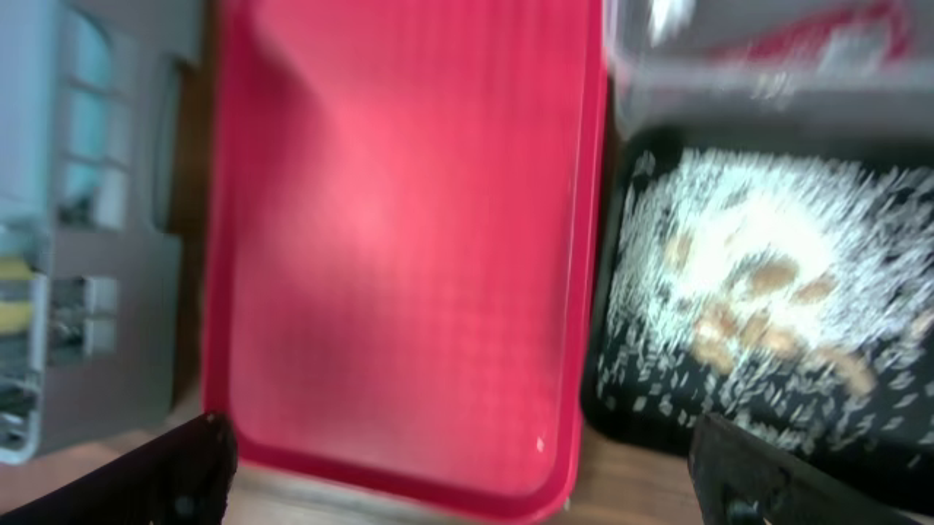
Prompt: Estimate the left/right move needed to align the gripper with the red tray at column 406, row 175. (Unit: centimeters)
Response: 4.3 cm left

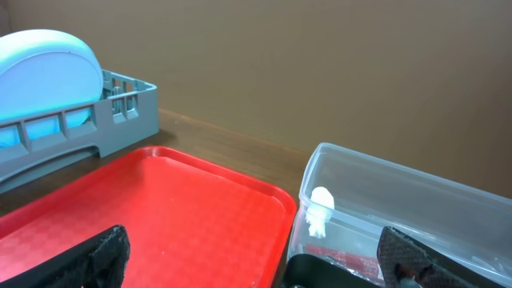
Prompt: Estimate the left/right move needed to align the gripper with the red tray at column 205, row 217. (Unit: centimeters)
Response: 6.9 cm left

